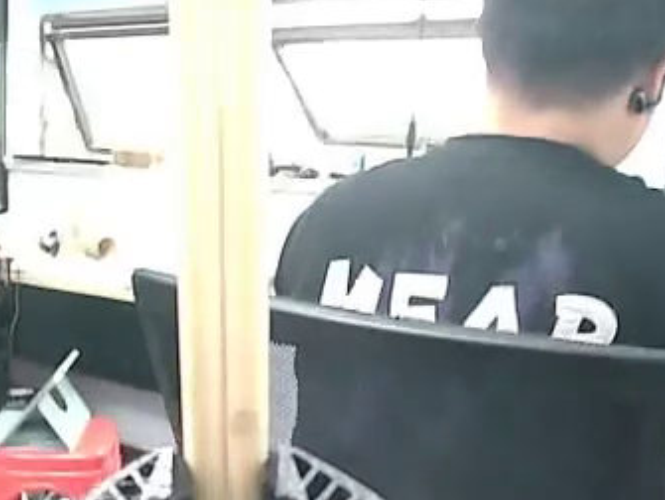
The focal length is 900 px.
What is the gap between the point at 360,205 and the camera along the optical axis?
79.1cm

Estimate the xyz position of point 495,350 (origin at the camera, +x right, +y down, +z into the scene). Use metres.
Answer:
(0.107, 0.066, 0.599)

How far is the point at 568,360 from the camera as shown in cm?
58.5

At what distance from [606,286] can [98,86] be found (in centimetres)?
216.9

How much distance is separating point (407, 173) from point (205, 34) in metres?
0.68

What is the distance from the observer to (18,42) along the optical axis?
9.228 ft

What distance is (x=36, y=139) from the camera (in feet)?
9.00

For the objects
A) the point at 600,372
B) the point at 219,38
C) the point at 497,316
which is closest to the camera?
the point at 219,38

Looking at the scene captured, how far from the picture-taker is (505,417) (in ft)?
2.00

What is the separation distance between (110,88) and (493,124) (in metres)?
1.98

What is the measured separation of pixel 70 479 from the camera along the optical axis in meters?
1.71

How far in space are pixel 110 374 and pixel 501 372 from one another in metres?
1.73

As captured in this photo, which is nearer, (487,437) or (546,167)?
(487,437)

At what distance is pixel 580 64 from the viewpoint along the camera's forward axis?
74.8cm

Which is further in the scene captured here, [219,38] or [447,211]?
[447,211]

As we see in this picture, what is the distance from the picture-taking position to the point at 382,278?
2.479 ft

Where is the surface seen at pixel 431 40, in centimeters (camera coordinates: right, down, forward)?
(21.3, -45.0, 200.5)

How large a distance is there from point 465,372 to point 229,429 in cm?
50.0

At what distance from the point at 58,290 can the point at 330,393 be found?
1635mm

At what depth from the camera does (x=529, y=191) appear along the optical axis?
73.8 centimetres

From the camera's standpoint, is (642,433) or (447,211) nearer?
(642,433)

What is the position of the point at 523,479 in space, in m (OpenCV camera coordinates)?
(0.131, 0.158, 0.619)

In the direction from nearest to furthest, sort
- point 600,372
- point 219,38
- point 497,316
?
point 219,38, point 600,372, point 497,316
